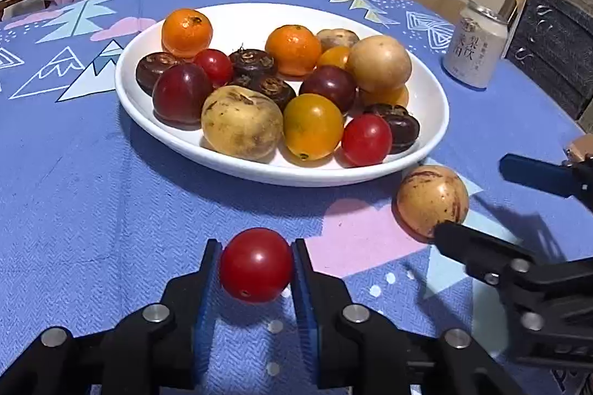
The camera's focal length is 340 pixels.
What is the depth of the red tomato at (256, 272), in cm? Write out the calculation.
True size: about 2.6 cm
Endpoints: (256, 227), (256, 302)
Size in the image = 302 - 227 = 75 px
Depth = focal length * true size / size in the image = 340 * 2.6 / 75 = 11.8 cm
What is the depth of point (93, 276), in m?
0.148
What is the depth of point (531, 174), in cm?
15.5
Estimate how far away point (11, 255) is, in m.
0.147
